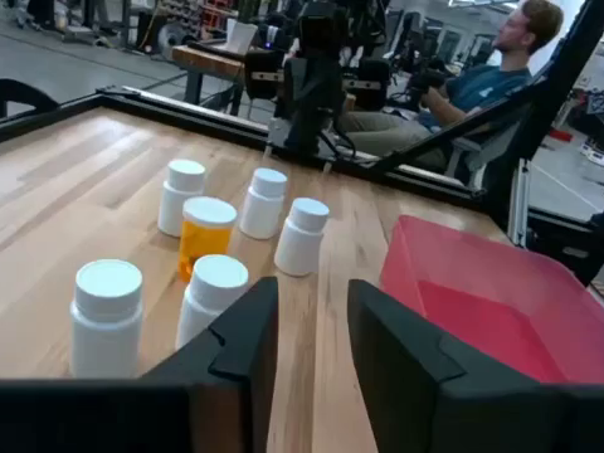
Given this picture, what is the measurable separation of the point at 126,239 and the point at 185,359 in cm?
34.9

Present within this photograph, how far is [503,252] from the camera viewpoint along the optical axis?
45.5 centimetres

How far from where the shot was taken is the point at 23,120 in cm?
51.4

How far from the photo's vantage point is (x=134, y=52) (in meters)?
5.500

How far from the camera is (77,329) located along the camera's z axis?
21.8 centimetres

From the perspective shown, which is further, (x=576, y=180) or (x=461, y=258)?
(x=576, y=180)

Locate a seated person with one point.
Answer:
[503, 63]

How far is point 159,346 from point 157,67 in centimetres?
557.4

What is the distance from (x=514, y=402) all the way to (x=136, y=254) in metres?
0.366

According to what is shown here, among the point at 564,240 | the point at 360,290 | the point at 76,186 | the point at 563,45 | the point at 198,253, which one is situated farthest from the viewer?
the point at 564,240

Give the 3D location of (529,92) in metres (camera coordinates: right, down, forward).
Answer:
(0.360, -0.213, 0.663)

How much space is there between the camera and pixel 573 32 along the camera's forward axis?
62.7cm

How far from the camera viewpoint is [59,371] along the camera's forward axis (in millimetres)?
241

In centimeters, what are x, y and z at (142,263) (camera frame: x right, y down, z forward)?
(-14.2, 3.3, 35.6)

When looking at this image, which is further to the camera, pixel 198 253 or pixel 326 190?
pixel 326 190

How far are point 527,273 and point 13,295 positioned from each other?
1.606ft

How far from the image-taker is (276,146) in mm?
714

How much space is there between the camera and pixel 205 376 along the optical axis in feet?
0.193
